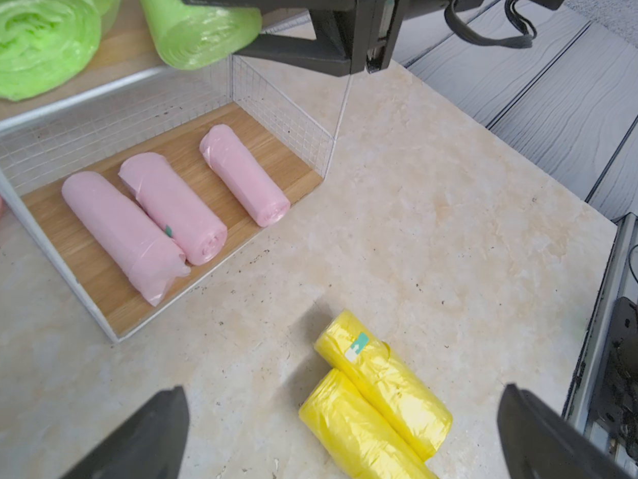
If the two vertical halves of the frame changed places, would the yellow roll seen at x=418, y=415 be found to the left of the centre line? Yes.
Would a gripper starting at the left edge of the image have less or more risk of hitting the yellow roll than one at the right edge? Less.
